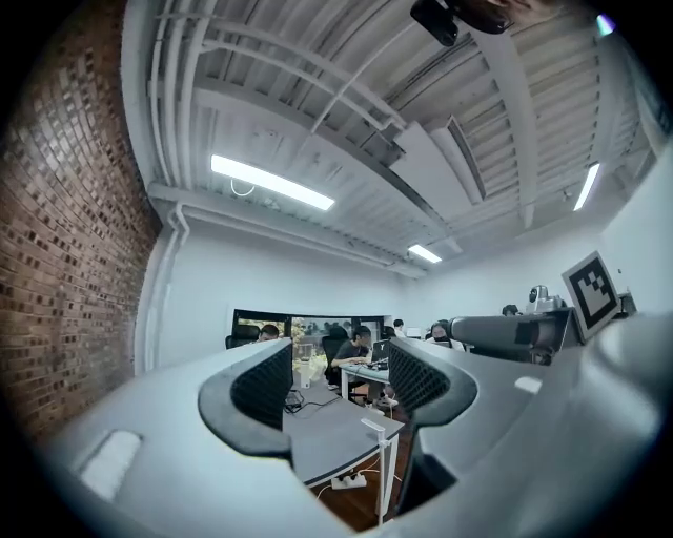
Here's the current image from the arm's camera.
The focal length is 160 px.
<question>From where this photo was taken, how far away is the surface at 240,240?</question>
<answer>224.7 cm from the camera.</answer>
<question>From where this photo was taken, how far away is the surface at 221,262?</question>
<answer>199.5 cm from the camera.</answer>
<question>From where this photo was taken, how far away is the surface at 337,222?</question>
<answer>275.2 cm from the camera.</answer>
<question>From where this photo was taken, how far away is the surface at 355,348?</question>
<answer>188.6 cm from the camera.</answer>
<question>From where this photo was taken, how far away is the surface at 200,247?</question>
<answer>183.7 cm from the camera.</answer>
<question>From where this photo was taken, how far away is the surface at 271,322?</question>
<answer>238.9 cm from the camera.</answer>
